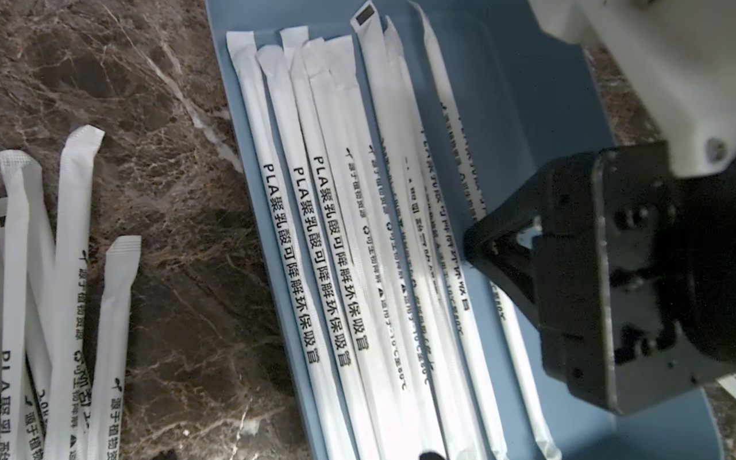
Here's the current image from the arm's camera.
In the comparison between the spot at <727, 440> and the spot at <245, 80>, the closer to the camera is the spot at <245, 80>.
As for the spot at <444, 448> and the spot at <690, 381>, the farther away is the spot at <444, 448>.
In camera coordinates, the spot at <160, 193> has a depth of 165 millimeters.
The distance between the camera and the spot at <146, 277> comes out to 155 millimeters.
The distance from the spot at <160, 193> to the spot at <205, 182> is 21 millimeters.
